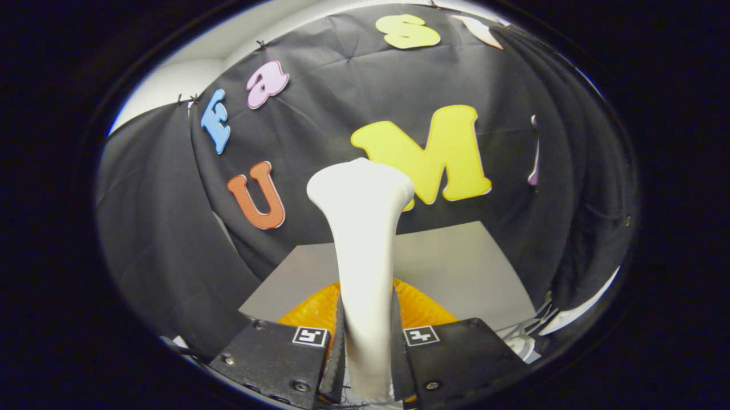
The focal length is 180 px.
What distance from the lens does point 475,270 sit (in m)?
0.257

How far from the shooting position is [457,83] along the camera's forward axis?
0.358 m

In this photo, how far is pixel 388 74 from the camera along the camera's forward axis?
0.385 m

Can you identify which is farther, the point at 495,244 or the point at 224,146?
the point at 224,146

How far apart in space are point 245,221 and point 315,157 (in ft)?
1.894

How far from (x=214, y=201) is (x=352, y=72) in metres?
0.984

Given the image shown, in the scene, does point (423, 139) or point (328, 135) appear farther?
point (328, 135)

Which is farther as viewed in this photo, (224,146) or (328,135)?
(224,146)

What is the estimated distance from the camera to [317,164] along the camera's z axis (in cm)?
56.0

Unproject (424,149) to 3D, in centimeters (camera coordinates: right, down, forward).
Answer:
(15.0, -18.5, 46.9)

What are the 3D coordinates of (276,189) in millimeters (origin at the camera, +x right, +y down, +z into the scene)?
(-359, -81, 641)

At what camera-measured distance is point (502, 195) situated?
1.536ft

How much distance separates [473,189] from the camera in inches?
19.02

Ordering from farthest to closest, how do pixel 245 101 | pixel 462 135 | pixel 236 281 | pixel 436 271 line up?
1. pixel 236 281
2. pixel 245 101
3. pixel 462 135
4. pixel 436 271

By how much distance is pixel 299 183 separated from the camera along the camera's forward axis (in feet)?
1.984

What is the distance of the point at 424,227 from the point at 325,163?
0.391 meters

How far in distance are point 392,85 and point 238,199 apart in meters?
0.852

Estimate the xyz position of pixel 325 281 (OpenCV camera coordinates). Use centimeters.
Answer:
(-9.1, 17.1, 33.8)

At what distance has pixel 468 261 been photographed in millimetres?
288

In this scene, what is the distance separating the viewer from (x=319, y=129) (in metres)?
0.504

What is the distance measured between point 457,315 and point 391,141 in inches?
19.03

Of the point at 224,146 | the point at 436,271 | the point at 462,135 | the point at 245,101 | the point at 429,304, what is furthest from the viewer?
the point at 224,146

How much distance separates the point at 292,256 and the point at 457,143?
591 mm
